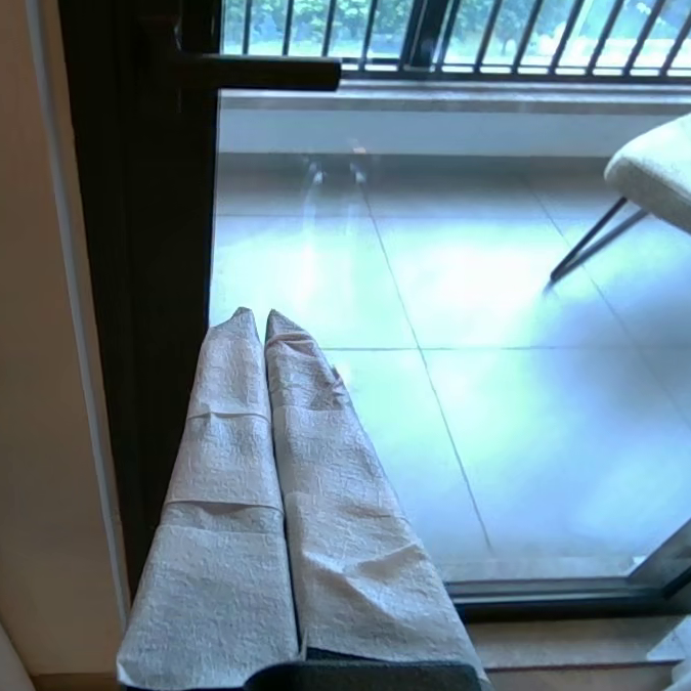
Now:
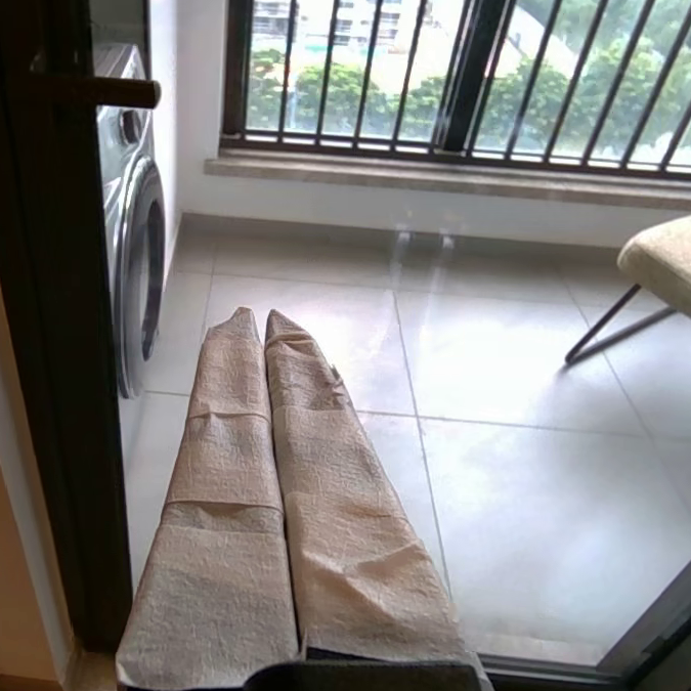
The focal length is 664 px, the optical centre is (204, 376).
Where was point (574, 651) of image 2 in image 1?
[605, 564]
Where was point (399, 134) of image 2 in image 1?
[368, 53]
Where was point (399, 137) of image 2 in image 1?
[368, 56]
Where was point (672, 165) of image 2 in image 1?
[635, 68]
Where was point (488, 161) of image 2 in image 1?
[458, 75]
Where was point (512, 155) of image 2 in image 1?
[481, 67]
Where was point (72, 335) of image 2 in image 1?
[172, 342]
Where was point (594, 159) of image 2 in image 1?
[561, 66]
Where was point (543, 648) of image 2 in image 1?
[574, 565]
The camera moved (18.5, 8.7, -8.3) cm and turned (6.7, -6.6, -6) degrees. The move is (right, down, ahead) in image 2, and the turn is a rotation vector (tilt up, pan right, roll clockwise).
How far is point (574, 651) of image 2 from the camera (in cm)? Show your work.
Same point in image 1: (605, 564)
Lens distortion: small
Corrected for the turn = (605, 564) rotated by (-6.7, 6.6, 6) degrees = (711, 723)
Parallax in x = 711 - 574 = 137 px
Pixels from centre = 711 - 204 = 507 px
Depth = (focal length · move right - pixels from centre · move ahead) / parallax = (664 · 18.5 - 507 · (-8.3)) / 137 = (12284 - (-4208.1)) / 137 = 16492.1 / 137 = 120.4 cm
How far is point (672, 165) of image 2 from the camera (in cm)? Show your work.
Same point in image 1: (635, 68)
Lens distortion: too large to triangulate
Depth by eye ≈ 191.5 cm
